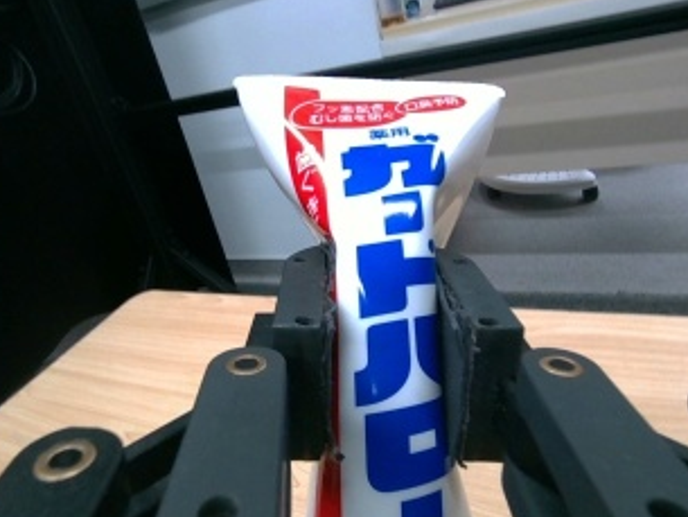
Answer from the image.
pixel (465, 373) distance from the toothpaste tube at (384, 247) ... 2.7 centimetres
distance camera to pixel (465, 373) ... 7.6 centimetres
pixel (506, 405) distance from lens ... 7.6 centimetres
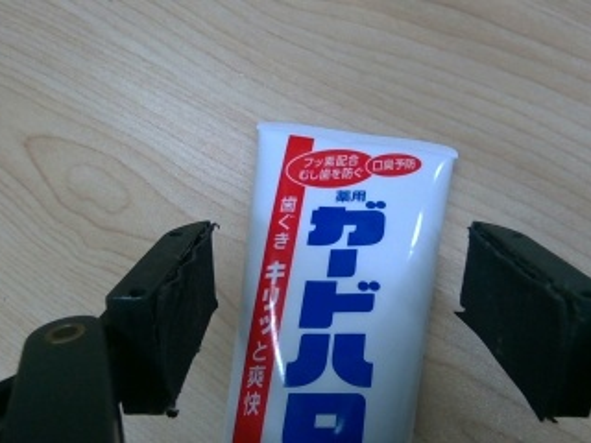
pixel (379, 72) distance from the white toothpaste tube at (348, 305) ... 8.2 centimetres
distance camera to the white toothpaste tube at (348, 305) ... 10.2 centimetres
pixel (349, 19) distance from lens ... 14.2 centimetres
